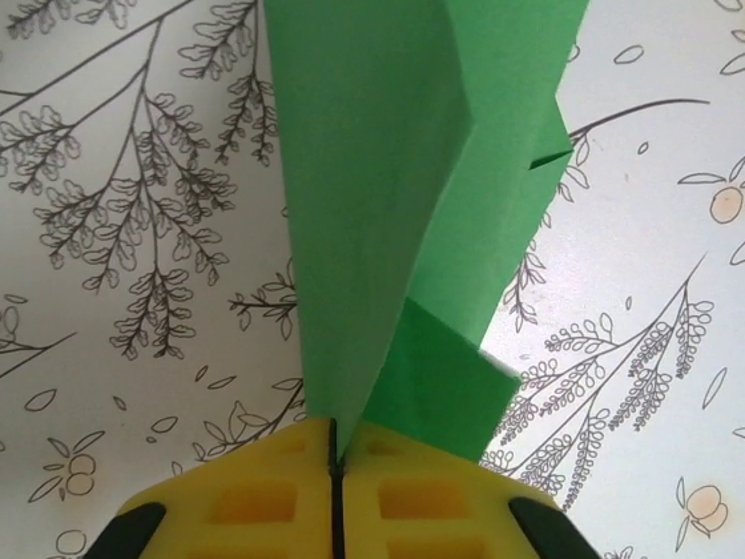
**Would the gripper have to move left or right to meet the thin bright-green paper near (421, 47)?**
right

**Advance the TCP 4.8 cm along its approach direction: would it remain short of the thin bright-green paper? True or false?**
false

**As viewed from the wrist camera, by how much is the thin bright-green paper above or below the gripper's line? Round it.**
up 6 cm

